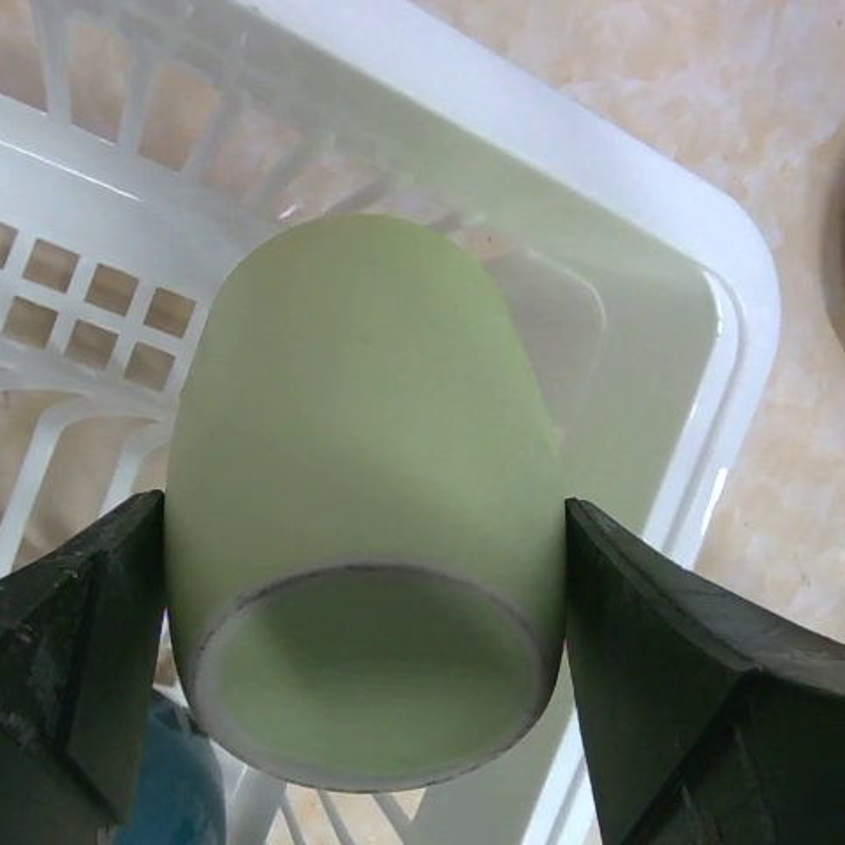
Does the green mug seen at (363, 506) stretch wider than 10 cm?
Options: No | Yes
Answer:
No
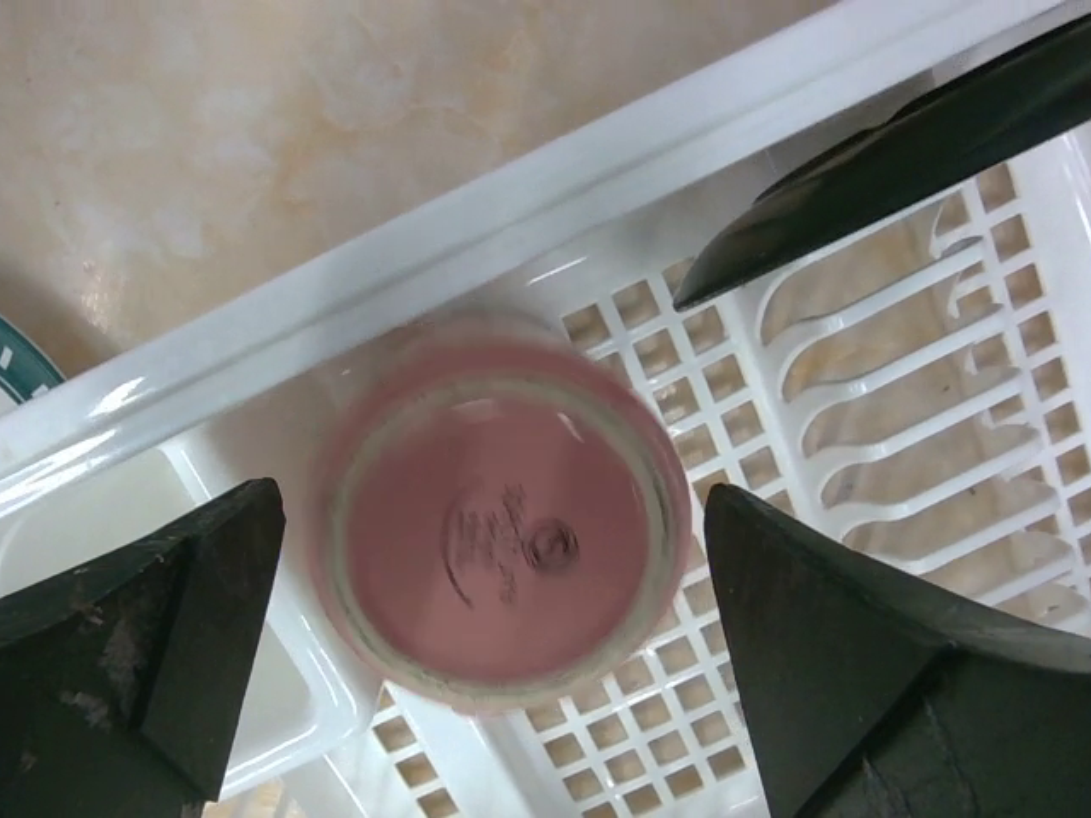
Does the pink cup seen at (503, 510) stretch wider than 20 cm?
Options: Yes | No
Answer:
No
